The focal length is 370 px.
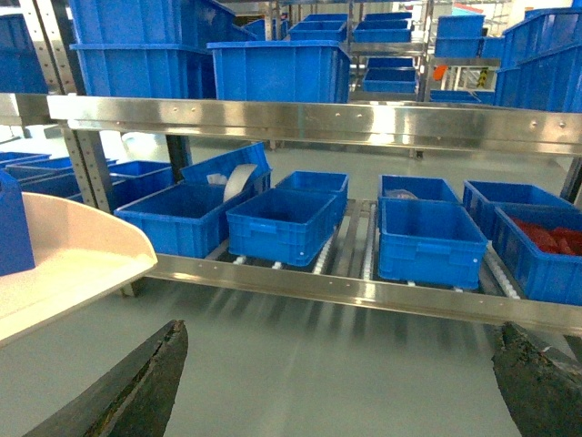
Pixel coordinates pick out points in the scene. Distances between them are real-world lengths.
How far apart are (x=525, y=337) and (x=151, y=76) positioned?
116.8cm

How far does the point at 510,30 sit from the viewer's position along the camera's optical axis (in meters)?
1.322

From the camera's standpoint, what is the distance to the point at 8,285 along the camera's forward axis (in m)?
0.291

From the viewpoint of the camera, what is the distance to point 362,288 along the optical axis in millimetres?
1190

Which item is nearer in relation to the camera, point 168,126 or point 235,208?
point 168,126

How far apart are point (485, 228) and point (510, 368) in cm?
161.8

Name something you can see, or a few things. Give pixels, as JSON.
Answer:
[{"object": "shelf", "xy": [364, 122]}]

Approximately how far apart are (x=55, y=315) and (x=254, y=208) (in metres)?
1.268

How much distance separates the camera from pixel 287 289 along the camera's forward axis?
1.247 m

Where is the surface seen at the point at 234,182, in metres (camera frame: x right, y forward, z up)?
(-0.275, 1.557, 0.185)

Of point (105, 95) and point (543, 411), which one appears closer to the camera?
point (543, 411)

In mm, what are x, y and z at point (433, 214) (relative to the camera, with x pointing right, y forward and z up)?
(541, 1454, 45)

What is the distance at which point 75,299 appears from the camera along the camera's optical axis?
26.6 cm

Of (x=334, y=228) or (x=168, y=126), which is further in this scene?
(x=334, y=228)

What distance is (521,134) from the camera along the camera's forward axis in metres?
0.874

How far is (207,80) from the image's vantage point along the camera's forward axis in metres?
1.183

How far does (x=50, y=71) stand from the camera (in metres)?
1.207

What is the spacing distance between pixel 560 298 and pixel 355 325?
0.725m
